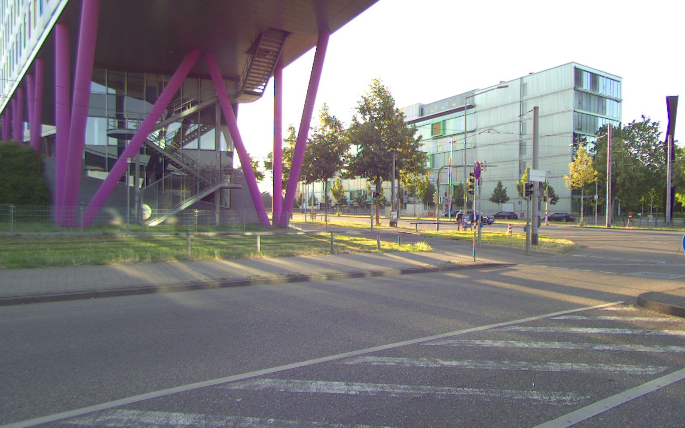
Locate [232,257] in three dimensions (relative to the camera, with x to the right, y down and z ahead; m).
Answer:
(-3.13, 1.20, 12.27)

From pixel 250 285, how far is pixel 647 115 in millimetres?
77392

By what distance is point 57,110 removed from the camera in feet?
85.1

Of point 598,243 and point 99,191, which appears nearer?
point 598,243

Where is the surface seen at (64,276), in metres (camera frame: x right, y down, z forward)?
(-5.76, 1.25, 9.01)

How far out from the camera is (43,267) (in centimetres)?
993

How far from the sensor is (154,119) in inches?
1396

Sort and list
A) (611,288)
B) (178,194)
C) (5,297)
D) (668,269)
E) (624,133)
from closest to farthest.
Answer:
(5,297), (611,288), (668,269), (178,194), (624,133)

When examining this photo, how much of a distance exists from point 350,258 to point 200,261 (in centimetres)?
428

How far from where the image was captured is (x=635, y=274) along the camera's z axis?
36.0 feet

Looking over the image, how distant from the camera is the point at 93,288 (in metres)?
8.04

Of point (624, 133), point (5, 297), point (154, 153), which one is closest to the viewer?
point (5, 297)

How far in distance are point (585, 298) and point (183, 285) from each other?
779cm

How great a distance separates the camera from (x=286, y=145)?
6003cm

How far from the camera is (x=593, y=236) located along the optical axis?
23.0 metres

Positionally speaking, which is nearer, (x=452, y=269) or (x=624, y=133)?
(x=452, y=269)

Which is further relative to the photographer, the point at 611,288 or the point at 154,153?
the point at 154,153

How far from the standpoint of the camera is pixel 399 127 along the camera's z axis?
1482 inches

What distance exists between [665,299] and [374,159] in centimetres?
3118

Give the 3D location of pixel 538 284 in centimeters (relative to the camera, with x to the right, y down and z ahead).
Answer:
(430, 150, 927)

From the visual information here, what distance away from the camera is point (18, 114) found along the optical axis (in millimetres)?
40718

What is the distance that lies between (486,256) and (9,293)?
1305 cm

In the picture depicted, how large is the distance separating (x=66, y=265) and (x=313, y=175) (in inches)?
1513
